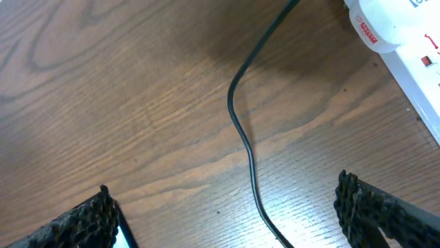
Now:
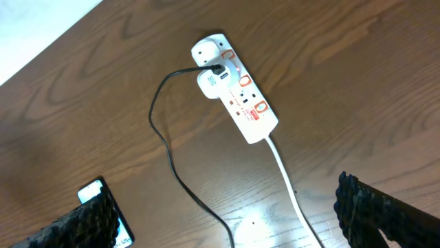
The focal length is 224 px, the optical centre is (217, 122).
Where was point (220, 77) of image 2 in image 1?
out of view
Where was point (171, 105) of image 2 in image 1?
[259, 72]
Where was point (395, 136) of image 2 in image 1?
out of view
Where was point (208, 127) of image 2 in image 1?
[340, 119]
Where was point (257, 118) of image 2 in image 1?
out of view
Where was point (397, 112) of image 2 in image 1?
out of view
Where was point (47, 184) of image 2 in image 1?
[25, 205]
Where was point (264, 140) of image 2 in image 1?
out of view
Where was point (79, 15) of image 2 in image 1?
out of view
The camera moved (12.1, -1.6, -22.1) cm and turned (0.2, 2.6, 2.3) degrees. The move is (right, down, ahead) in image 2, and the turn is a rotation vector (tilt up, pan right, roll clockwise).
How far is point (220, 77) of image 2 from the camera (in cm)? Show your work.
In image 1: out of view, so can't triangulate
Depth by eye ≈ 36.1 cm
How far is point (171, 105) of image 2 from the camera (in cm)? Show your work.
In image 1: (259, 72)
Lens distortion: small
Corrected for the turn = (259, 72) rotated by (-0.2, -2.6, -2.3) degrees = (247, 72)
Disparity in x = 247 − 171 = 76 px
Pixels from centre = 247 − 217 = 30 px
Depth = (focal length × move right − pixels from centre × move ahead) / disparity = (224 × 12.1 − 30 × (-22.1)) / 76 = (2710.4 − (-663)) / 76 = 3373.4 / 76 = 44.4 cm
